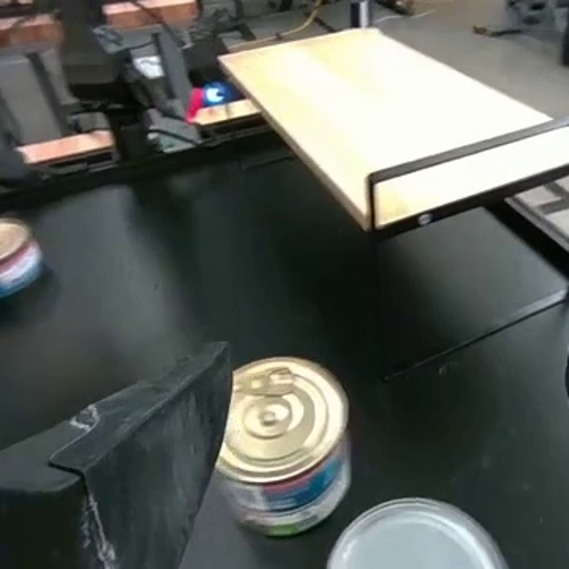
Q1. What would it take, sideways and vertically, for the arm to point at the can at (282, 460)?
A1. 56 millimetres left, then 134 millimetres down

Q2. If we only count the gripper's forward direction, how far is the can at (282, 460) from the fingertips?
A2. ~132 millimetres

